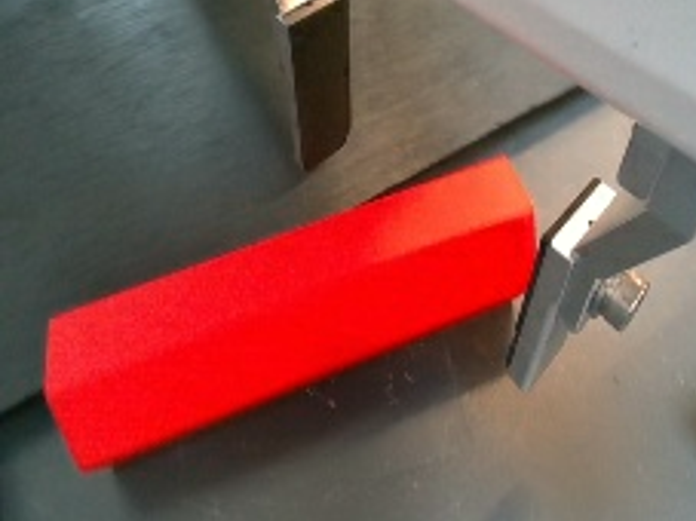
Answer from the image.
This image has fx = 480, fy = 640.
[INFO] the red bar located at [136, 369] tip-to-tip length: 15 centimeters
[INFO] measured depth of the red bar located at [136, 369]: 13 centimeters
